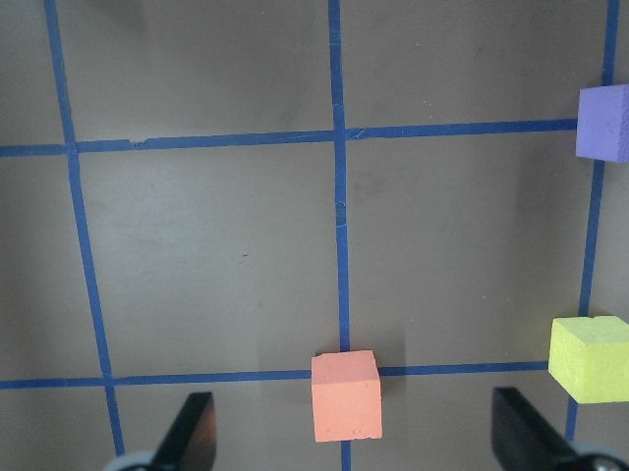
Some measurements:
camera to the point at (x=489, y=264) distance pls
0.439 metres.
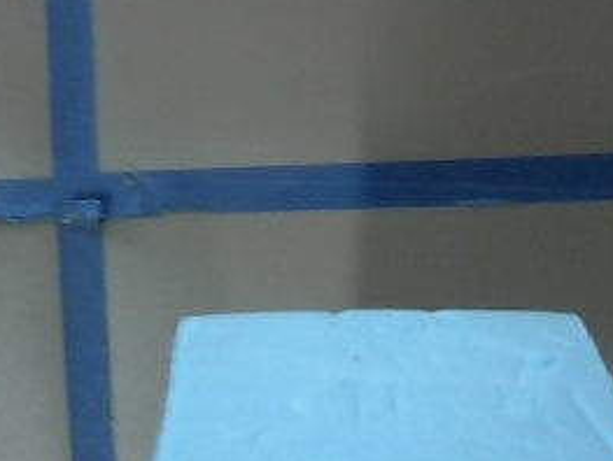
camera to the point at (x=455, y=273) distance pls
0.229 metres.
